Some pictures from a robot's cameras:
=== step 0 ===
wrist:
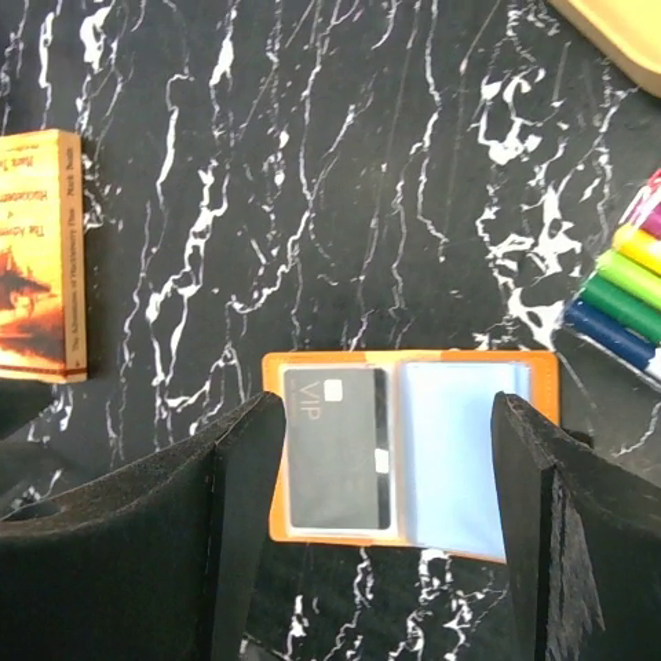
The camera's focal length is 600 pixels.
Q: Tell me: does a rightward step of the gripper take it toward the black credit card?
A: no
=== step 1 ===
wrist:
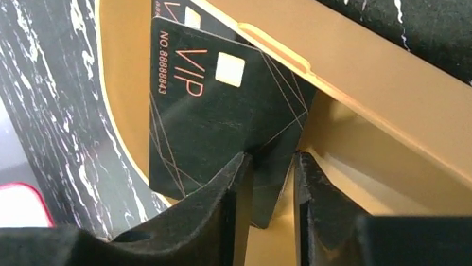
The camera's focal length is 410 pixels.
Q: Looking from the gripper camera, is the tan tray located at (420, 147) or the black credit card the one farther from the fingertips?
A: tan tray
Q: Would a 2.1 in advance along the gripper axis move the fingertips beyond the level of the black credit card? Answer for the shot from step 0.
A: no
